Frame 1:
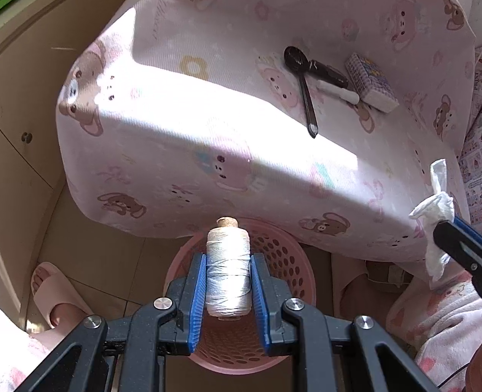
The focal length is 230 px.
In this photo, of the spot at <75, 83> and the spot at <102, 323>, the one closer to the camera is the spot at <102, 323>.
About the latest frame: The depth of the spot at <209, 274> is 4 in.
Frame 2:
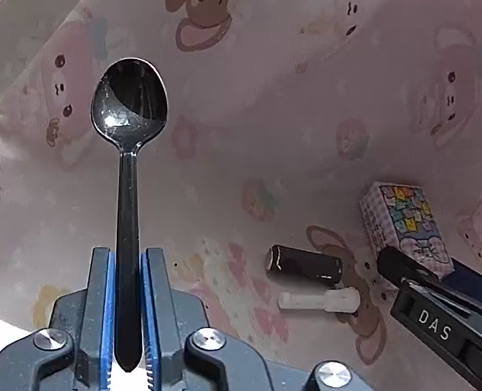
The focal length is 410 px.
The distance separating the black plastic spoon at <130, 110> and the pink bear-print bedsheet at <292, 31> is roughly 5 in.
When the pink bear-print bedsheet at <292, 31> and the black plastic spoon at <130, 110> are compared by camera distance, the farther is the pink bear-print bedsheet.
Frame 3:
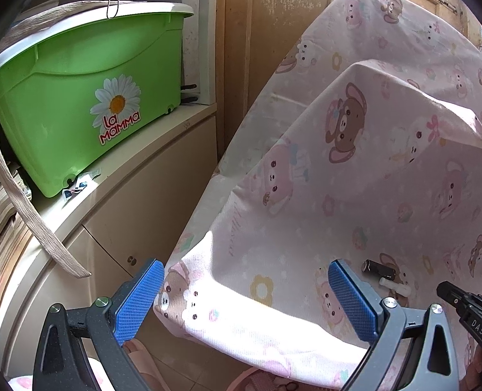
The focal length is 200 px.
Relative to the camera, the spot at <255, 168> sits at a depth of 8 in.
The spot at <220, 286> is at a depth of 7 in.
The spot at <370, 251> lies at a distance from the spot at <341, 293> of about 7 in.
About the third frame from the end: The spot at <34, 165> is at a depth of 13 in.
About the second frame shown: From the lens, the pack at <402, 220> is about 11 in away.
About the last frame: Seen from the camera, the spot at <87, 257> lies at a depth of 10 in.
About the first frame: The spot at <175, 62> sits 7 in from the camera.
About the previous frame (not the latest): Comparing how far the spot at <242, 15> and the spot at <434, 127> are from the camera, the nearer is the spot at <242, 15>.
